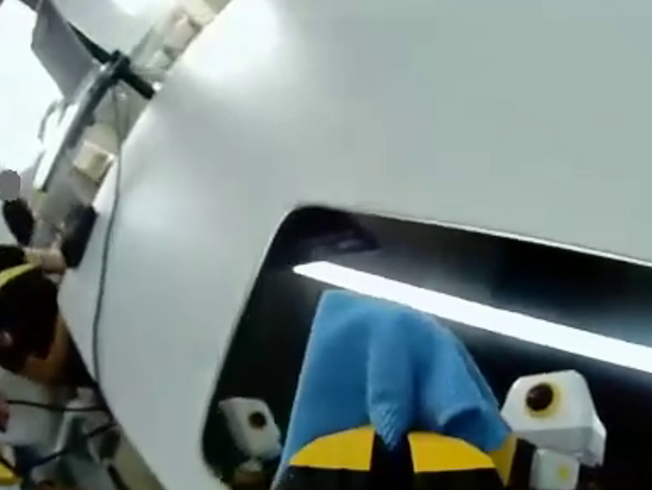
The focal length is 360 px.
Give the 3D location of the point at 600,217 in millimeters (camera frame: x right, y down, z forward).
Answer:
(111, -13, 115)

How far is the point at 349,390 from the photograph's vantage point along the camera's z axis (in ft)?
0.392

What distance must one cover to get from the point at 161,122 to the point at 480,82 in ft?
1.406

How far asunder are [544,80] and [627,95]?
4.8cm

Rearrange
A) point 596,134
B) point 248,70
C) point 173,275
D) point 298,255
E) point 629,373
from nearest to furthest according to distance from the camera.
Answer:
point 629,373
point 596,134
point 298,255
point 173,275
point 248,70

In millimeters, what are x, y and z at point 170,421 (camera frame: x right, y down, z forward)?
(-110, 116, 206)

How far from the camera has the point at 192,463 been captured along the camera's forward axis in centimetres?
18.2

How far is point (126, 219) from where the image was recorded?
0.378m

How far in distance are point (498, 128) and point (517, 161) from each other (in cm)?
2.4

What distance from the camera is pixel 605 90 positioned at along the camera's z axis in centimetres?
13.1

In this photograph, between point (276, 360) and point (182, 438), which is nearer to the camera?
point (276, 360)

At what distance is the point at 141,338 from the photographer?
10.28 inches

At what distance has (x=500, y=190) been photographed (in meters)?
0.146

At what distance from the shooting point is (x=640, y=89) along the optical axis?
0.392ft

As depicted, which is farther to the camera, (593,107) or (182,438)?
(182,438)

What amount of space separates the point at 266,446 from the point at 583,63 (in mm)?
267

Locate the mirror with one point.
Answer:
(576, 287)

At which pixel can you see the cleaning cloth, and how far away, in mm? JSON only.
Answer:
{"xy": [381, 372], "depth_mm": 111}

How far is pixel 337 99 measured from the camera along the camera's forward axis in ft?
0.779
